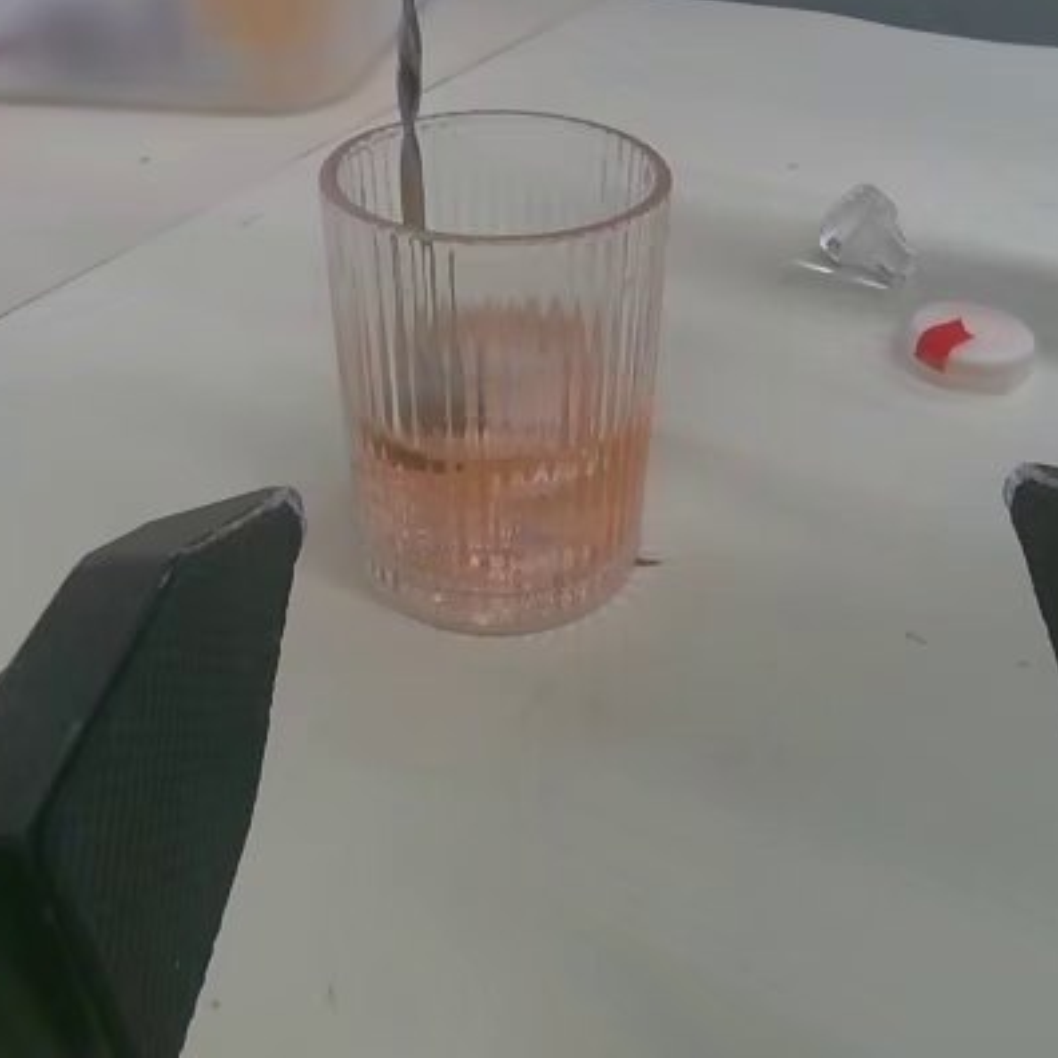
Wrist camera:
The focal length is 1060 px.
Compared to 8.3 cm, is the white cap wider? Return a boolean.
false

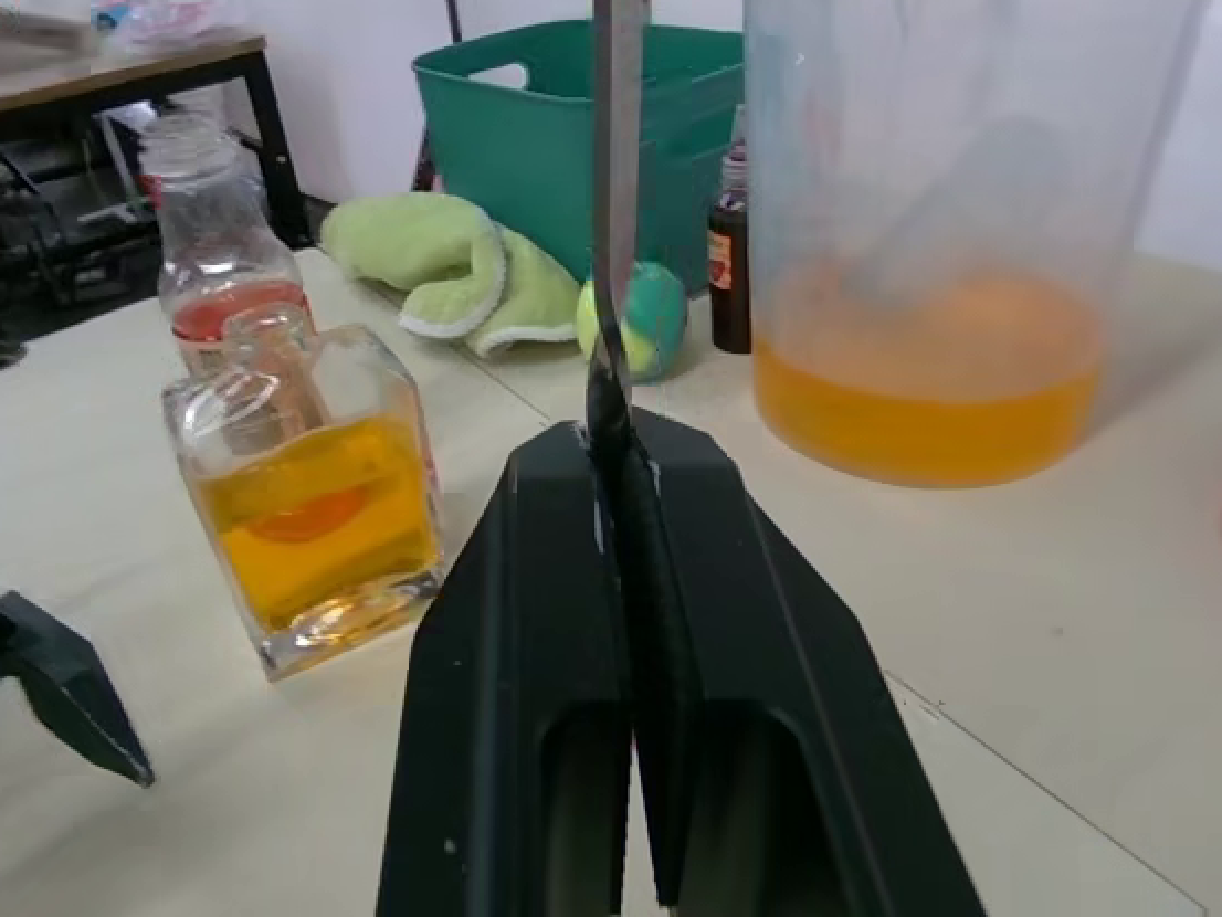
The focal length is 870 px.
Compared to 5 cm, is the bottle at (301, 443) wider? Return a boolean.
true

